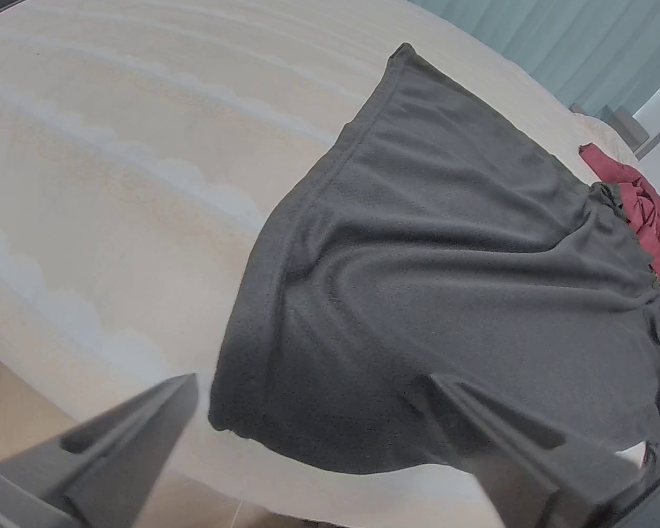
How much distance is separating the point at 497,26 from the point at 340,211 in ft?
5.71

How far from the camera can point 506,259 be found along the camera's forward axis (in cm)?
15.2

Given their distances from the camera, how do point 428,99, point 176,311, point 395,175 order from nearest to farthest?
point 176,311, point 395,175, point 428,99

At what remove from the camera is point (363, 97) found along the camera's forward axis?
0.21m

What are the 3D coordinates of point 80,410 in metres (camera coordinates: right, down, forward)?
(-0.082, 0.051, 0.064)

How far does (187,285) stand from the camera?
0.10m

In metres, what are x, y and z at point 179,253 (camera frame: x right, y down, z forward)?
(-0.060, -0.004, 0.099)

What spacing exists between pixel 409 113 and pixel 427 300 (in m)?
0.17

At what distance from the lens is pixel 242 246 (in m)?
0.11

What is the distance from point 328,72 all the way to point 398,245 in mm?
181

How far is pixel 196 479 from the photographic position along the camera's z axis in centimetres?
7.4

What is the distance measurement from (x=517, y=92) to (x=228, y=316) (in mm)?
788

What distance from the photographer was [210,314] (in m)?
0.10

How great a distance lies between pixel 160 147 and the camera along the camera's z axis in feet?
0.38

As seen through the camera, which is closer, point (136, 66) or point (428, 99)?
point (136, 66)

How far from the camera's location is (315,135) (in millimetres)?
160

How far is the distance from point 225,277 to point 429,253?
3.82 inches

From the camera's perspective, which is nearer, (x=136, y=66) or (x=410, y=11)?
(x=136, y=66)

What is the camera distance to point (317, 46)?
0.777ft

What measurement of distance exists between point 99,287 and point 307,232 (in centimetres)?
8.8

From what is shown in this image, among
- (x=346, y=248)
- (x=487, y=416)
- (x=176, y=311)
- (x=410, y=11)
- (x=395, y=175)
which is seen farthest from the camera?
(x=410, y=11)

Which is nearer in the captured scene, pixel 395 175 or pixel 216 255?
pixel 216 255

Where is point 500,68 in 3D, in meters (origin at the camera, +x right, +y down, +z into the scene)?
(0.533, -0.584, 0.640)
